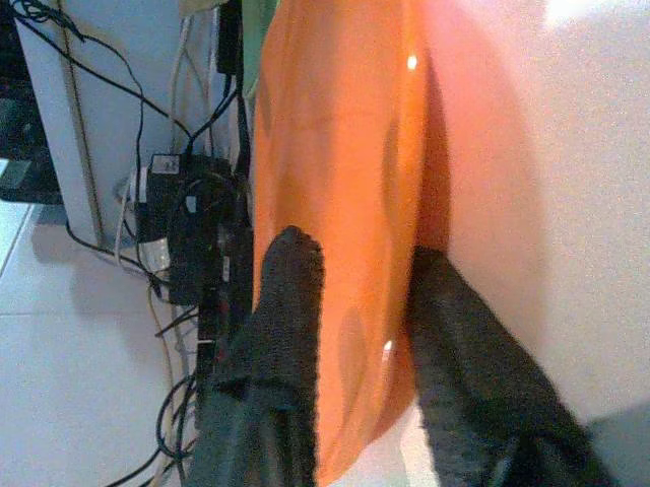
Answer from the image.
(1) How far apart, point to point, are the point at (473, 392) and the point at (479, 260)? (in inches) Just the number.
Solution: 1.1
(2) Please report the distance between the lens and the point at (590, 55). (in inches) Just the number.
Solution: 2.5
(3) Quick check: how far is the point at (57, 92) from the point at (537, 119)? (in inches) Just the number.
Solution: 21.8
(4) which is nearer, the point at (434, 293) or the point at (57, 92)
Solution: point at (434, 293)
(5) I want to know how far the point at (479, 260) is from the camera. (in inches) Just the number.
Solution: 3.2
